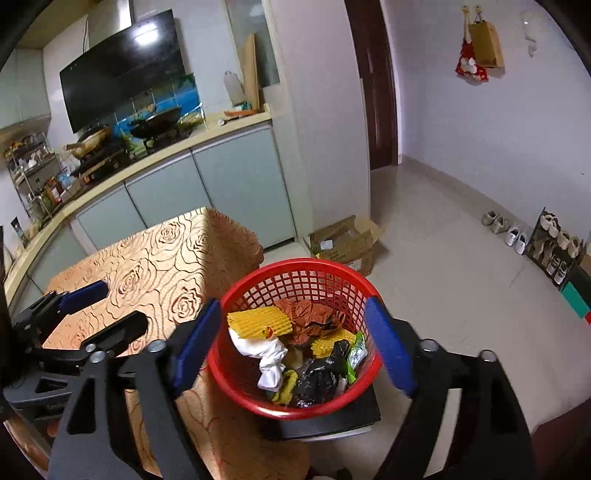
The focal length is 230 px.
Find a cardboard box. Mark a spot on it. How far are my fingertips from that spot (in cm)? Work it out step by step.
Where the fingertips would meet: at (295, 305), depth ≈ 12.9 cm
Cardboard box: at (347, 240), depth ≈ 94.8 cm
Ahead = object depth − fingertip depth = 94.8 − 12.9 = 81.9 cm
Right of the fingertips ≈ 22.9 cm
Down from the fingertips ≈ -4.3 cm
Straight-line distance = √(ahead² + right² + down²) = √(81.9² + 22.9² + (-4.3)²) = 85.1 cm
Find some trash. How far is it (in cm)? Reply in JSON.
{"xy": [358, 352], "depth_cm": 24.9}
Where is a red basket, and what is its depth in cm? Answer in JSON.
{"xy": [331, 284], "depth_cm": 31.0}
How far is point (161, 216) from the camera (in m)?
0.980
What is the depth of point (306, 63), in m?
0.604
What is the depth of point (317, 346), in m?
0.285
